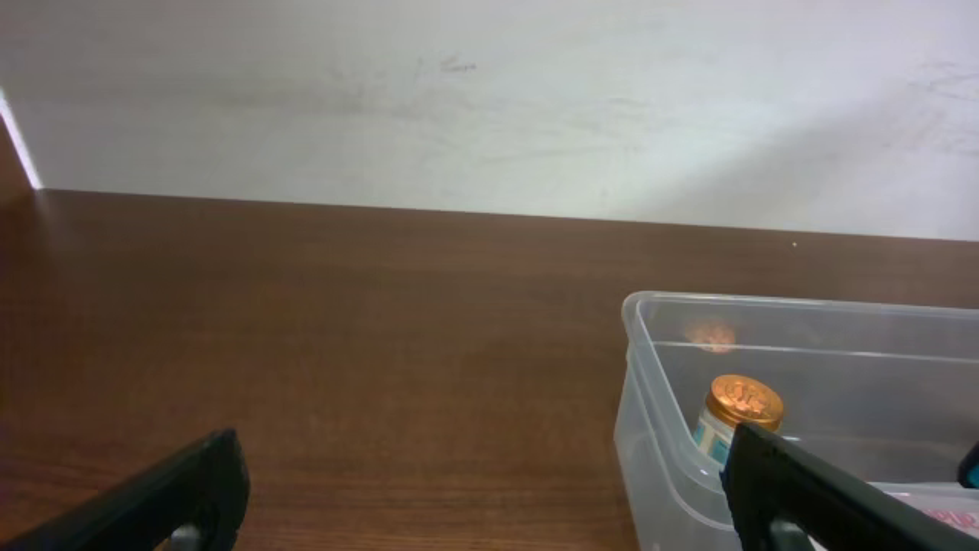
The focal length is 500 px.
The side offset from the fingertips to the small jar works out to 0.15m to the right.
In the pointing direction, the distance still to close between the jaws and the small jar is 0.15m.
